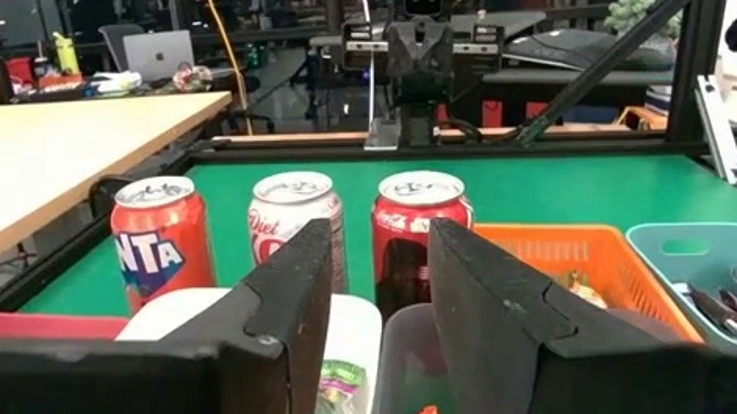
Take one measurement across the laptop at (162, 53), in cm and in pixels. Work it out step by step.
Physical span: about 29.7 cm
Endpoints: (128, 60), (191, 49)
Span in the image = sqrt((191 - 128)^2 + (60 - 49)^2) = 64 px
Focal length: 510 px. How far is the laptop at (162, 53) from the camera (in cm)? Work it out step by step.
Distance from the camera = focal length * physical span / span in the image = 510 * 29.7 / 64 = 236.7 cm
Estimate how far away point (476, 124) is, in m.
1.10
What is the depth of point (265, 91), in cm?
387.8
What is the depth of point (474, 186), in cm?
63.8
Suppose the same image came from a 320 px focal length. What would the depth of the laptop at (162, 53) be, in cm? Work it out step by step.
Distance from the camera = focal length * physical span / span in the image = 320 * 29.7 / 64 = 148.5 cm
